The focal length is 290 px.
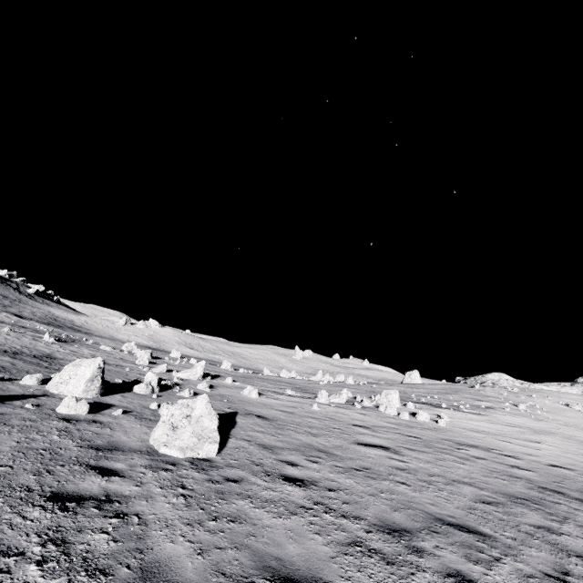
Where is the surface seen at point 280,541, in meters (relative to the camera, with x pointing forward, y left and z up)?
(4.20, 0.16, -3.60)

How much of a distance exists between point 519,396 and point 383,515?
39.0 m

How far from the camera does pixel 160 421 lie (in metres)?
7.43

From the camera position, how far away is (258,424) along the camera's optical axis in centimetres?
1093

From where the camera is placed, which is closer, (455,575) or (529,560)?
(455,575)

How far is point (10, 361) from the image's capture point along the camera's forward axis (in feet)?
44.0

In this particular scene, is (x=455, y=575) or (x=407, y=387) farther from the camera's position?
(x=407, y=387)

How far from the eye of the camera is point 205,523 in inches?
168

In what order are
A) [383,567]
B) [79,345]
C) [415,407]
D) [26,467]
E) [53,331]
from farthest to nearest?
[53,331]
[79,345]
[415,407]
[26,467]
[383,567]

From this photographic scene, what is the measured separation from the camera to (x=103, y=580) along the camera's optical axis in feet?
9.70

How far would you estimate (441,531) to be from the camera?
542cm

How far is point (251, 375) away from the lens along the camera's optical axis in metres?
30.4

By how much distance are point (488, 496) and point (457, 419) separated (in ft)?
45.2

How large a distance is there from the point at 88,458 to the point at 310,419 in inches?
382

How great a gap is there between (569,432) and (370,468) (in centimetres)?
2410

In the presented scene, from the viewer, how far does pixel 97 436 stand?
264 inches

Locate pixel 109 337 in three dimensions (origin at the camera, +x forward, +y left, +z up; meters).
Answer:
(57.88, 36.08, -9.13)

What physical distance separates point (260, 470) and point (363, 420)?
10107mm

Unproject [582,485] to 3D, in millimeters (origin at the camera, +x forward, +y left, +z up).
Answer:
(10289, -10273, -6865)

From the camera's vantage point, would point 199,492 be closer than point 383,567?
No

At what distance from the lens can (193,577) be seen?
10.6ft

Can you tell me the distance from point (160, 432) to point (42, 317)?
66.5 metres

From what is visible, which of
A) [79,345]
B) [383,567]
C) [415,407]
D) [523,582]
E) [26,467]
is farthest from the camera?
[79,345]
